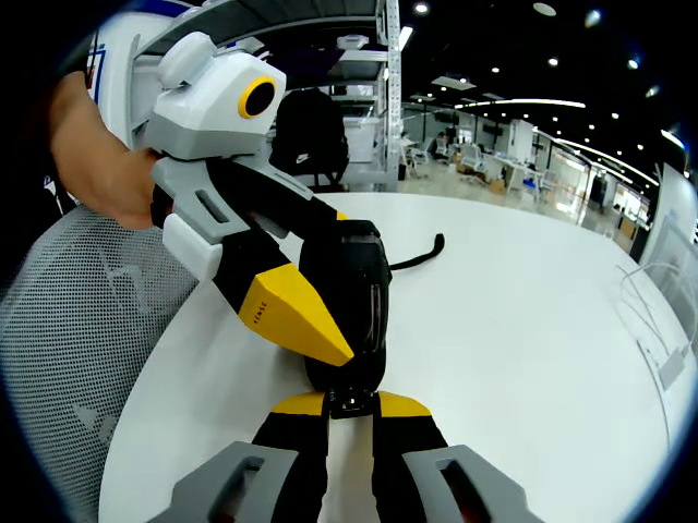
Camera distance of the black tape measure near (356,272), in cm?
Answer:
10.4 centimetres
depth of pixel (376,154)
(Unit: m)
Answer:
0.961 metres
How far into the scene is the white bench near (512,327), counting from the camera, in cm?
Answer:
16.8 centimetres
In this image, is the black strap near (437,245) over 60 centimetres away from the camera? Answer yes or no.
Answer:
No
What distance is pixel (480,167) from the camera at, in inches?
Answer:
141.2 inches
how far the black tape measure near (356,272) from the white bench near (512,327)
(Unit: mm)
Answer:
162 millimetres
